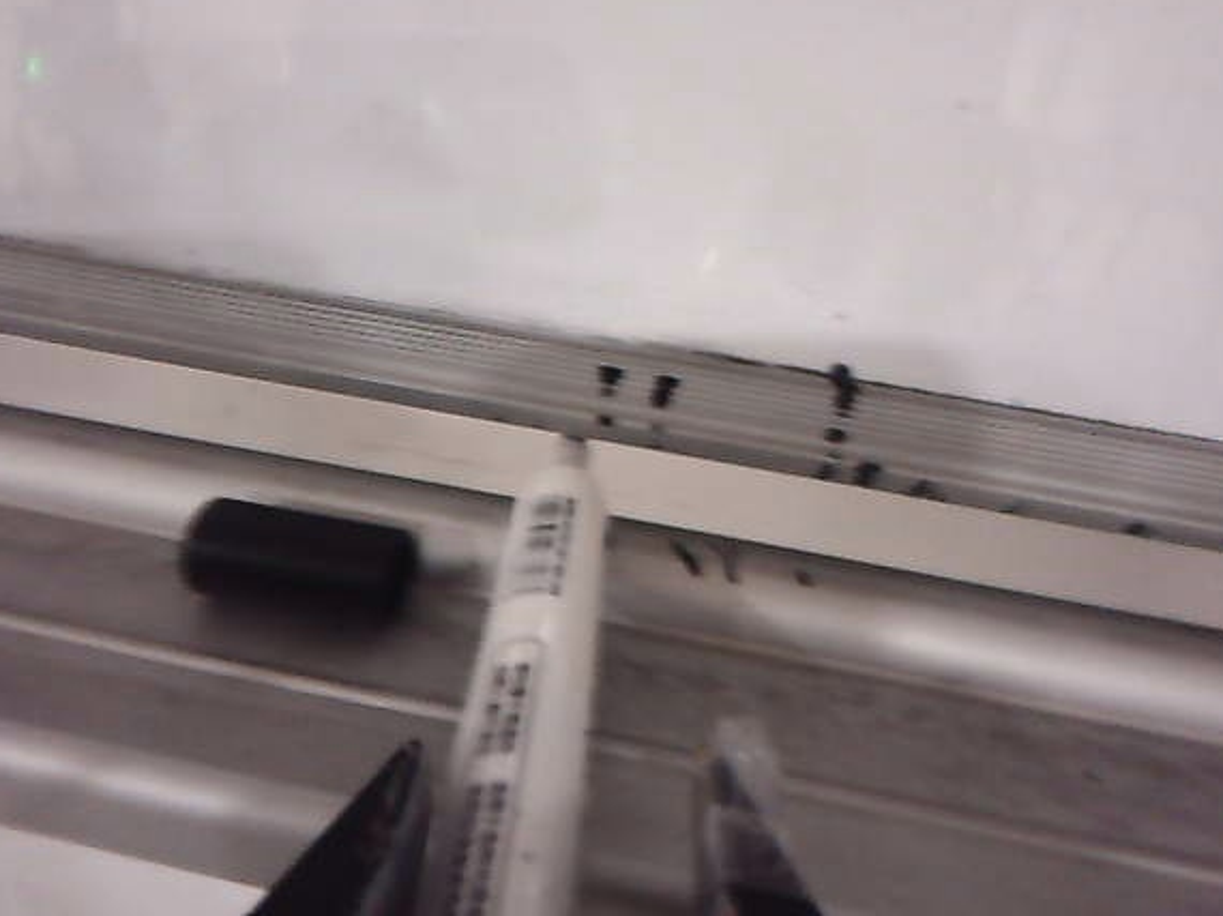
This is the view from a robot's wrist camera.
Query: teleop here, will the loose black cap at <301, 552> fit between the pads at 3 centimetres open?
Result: Yes.
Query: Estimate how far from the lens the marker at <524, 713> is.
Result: Approximately 10 centimetres.
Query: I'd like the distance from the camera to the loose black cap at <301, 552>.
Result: Approximately 15 centimetres.
